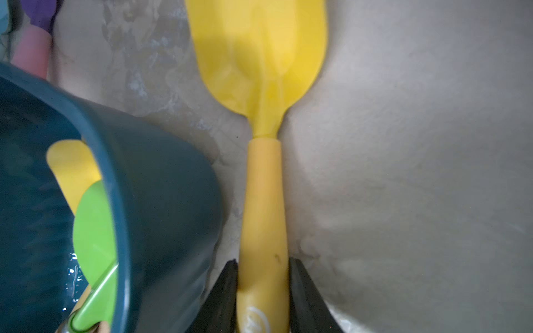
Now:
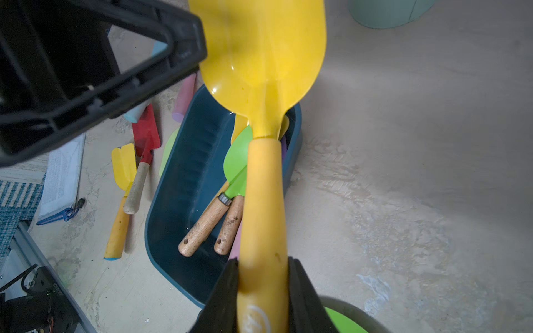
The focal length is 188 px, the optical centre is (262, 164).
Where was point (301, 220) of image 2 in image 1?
out of view
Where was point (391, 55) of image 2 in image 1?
out of view
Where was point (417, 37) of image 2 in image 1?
out of view
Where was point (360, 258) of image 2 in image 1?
out of view
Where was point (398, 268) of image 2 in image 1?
out of view
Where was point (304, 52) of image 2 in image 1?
moved
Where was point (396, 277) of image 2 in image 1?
out of view
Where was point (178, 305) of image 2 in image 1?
out of view
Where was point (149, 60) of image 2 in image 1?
moved
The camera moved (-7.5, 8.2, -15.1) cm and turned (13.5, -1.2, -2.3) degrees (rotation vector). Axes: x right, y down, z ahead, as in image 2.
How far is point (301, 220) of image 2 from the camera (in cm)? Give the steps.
In image 1: out of view, so can't triangulate
Depth by eye: about 24.0 cm
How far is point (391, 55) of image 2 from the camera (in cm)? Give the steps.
In image 1: out of view, so can't triangulate
Depth by eye: about 23.7 cm
